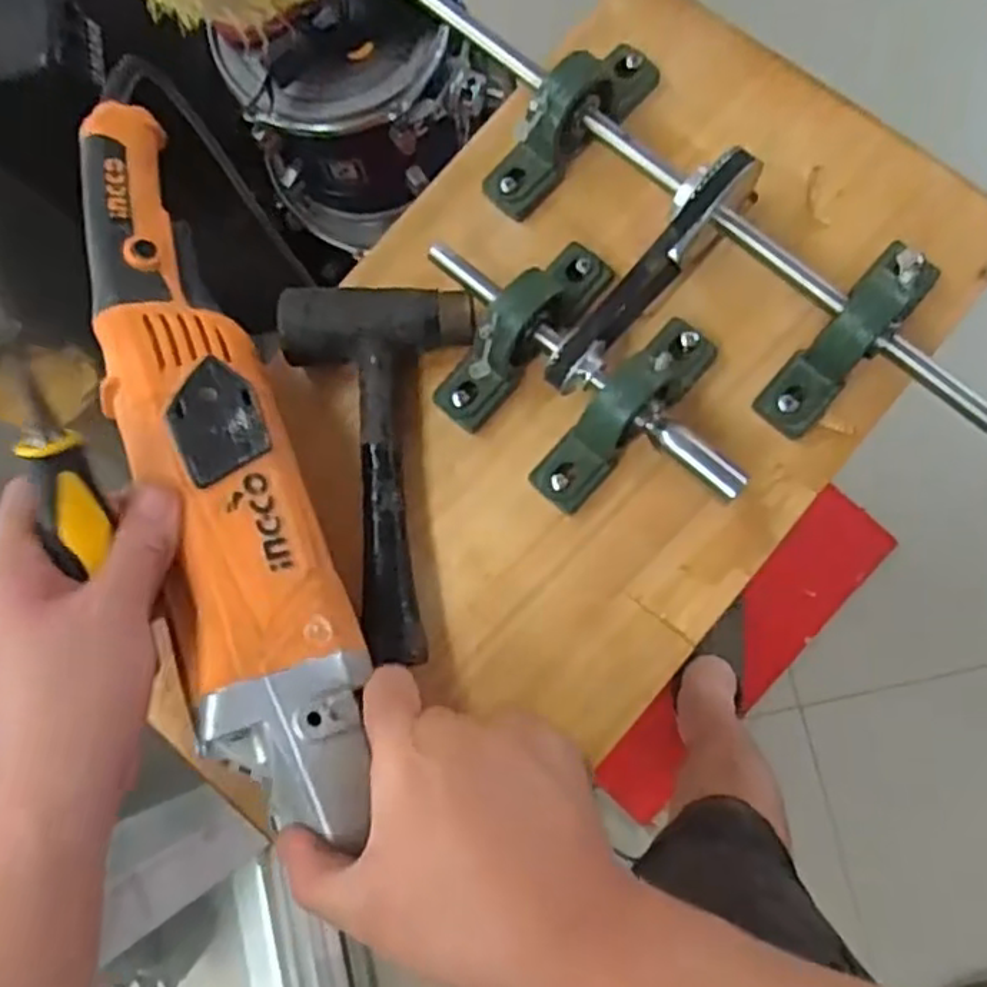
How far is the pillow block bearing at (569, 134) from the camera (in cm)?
47.9
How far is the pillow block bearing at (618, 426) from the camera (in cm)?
44.2
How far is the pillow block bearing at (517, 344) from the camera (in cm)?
45.5
